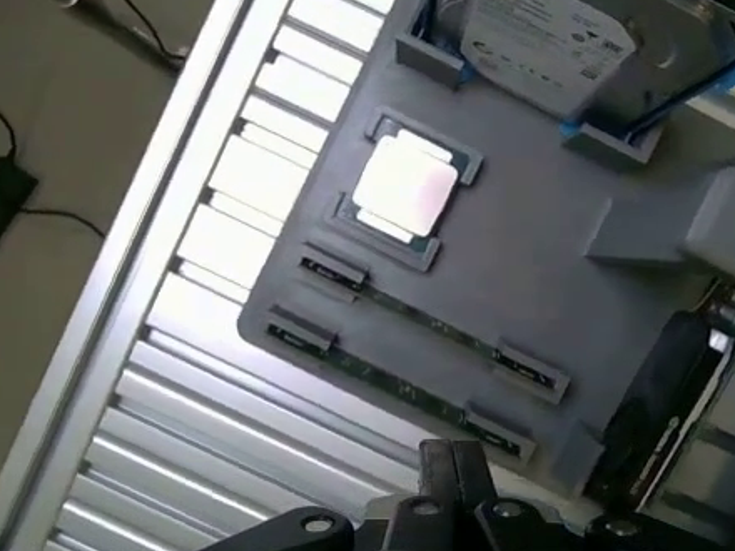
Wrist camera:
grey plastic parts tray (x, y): 567,257
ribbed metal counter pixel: 199,366
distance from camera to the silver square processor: 320 mm
